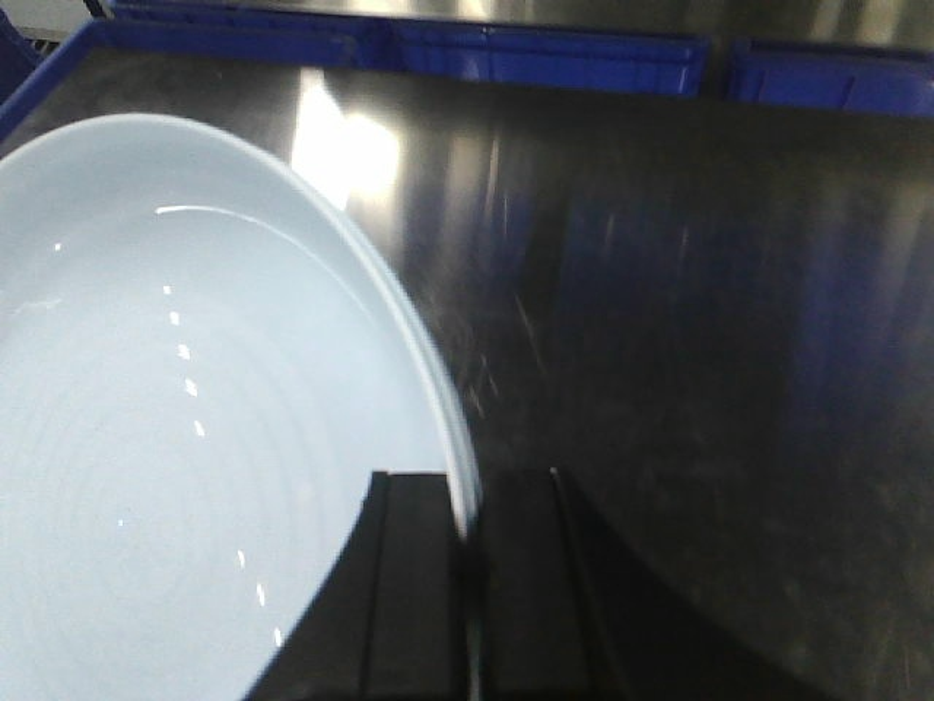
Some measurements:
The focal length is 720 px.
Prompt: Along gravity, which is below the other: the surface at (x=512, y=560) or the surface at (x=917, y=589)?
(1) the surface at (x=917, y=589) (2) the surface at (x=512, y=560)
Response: 1

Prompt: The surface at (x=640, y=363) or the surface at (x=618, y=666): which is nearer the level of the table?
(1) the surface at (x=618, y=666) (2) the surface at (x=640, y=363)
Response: 2

